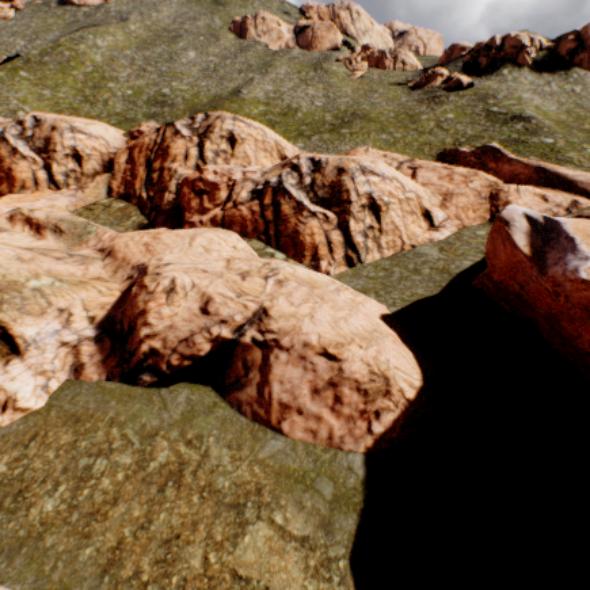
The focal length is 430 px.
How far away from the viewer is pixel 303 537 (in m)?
13.8

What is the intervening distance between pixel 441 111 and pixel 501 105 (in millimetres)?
7874

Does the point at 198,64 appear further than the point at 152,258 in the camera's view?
Yes

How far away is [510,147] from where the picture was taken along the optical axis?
44058 millimetres

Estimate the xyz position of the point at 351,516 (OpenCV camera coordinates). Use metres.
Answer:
(1.86, 6.97, 14.15)

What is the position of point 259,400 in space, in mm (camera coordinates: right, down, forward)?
(-1363, 4239, 18172)

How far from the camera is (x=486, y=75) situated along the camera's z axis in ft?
208

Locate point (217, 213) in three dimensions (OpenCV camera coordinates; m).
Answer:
(-5.24, -5.70, 30.26)

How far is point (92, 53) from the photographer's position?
75053 mm

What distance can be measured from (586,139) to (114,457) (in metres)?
51.4

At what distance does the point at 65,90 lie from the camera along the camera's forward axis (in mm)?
67257

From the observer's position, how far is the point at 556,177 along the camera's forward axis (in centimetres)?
3312

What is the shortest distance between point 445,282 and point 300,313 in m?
10.5

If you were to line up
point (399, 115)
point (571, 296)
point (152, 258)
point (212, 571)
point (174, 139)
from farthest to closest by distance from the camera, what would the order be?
1. point (399, 115)
2. point (174, 139)
3. point (152, 258)
4. point (571, 296)
5. point (212, 571)

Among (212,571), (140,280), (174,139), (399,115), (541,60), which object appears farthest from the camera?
(541,60)

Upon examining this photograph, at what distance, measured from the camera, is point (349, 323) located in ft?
64.3

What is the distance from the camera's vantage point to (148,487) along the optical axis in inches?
627

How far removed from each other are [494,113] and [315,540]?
2195 inches

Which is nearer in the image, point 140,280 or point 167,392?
point 167,392

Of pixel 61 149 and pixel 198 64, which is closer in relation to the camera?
pixel 61 149

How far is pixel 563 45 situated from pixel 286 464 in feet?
253

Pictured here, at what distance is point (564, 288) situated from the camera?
48.9ft

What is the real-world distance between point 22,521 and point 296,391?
9710mm
